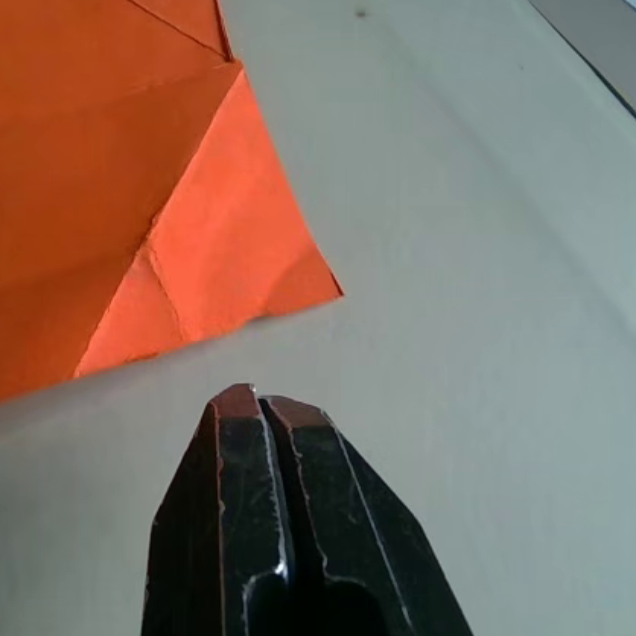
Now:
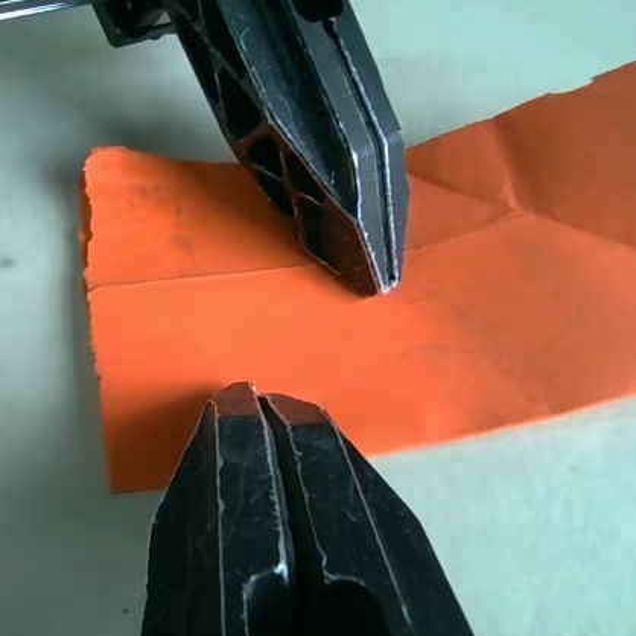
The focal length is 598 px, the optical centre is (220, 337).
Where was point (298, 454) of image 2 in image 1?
on the gripper
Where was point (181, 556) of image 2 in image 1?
on the gripper
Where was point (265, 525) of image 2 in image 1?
on the gripper
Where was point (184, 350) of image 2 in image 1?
out of view
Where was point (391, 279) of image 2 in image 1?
moved
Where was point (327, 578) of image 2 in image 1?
on the gripper
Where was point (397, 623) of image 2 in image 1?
on the gripper
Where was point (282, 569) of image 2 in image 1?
on the gripper
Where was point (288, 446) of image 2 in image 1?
on the gripper
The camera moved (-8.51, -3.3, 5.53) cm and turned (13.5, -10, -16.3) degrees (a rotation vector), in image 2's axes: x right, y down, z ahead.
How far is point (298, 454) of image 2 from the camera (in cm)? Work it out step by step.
Match in image 1: it moves with the camera, so can't triangulate
Estimated depth ~ 7.2 cm
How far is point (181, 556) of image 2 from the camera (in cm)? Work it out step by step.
Match in image 1: it moves with the camera, so can't triangulate
Estimated depth ~ 6.2 cm
